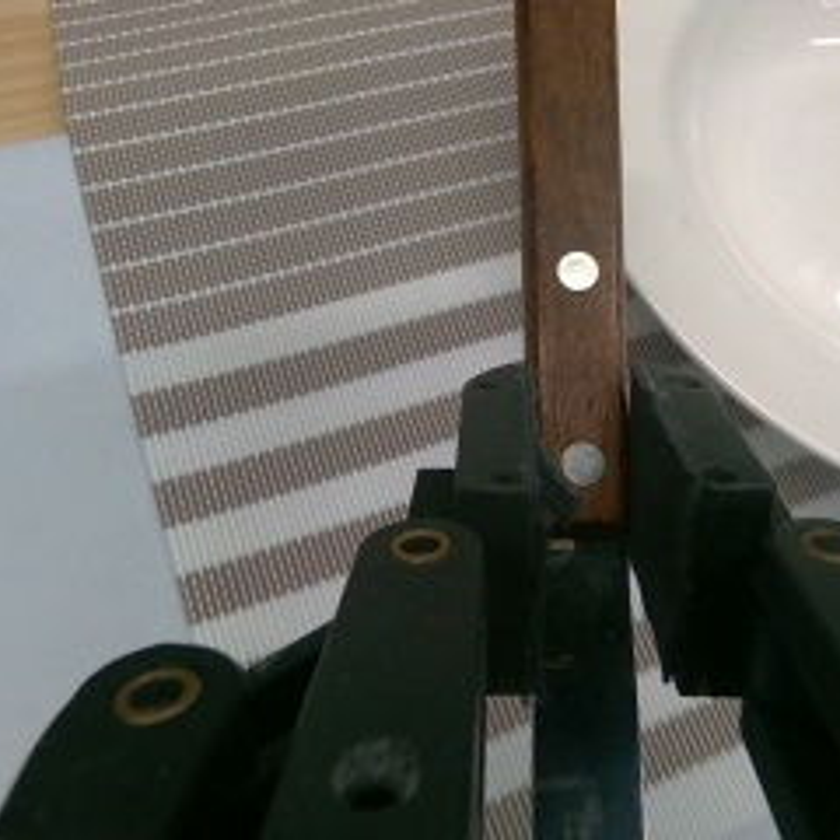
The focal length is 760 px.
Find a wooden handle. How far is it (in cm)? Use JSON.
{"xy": [593, 341], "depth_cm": 10.0}
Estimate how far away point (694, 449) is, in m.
0.080
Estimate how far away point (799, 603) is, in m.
0.064
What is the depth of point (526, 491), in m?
0.075
